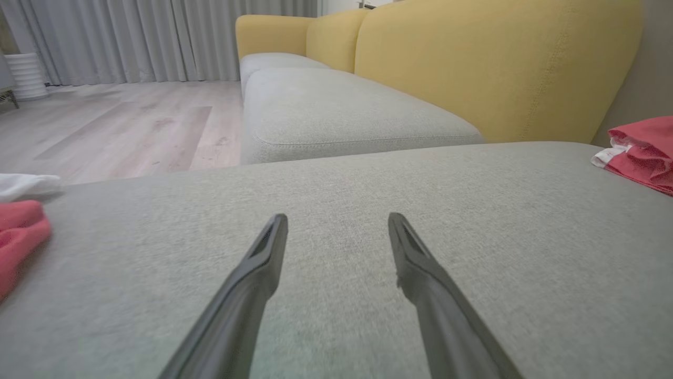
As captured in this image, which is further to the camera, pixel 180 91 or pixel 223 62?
pixel 223 62

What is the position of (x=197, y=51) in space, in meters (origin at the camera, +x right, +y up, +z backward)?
(-1.600, 1.721, -2.885)

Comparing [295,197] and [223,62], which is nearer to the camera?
[295,197]

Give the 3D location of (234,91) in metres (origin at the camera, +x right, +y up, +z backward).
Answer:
(-1.027, 1.106, -2.552)

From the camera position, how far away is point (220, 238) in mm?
171

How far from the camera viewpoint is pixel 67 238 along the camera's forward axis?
0.548ft

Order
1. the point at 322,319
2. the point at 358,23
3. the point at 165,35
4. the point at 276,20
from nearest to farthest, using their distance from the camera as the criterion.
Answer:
the point at 322,319, the point at 358,23, the point at 276,20, the point at 165,35

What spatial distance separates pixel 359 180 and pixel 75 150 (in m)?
1.624

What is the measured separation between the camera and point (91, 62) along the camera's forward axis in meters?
2.600

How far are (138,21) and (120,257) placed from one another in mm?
3671

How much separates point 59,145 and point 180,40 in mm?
2185

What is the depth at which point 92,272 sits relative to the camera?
0.141 m

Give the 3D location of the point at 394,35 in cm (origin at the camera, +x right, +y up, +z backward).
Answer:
(23.6, 69.1, -105.1)

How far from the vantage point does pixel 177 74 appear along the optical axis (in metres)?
2.925

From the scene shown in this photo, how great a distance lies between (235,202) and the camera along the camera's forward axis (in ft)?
0.693

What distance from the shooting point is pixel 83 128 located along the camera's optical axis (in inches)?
57.12

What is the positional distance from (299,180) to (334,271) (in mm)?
124

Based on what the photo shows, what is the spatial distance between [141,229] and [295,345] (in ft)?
0.469

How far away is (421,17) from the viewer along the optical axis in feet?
2.900

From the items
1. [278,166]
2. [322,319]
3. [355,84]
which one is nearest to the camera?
[322,319]

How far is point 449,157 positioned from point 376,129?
0.227 meters

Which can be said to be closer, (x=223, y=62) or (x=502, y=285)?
(x=502, y=285)

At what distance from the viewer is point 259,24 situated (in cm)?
226.9
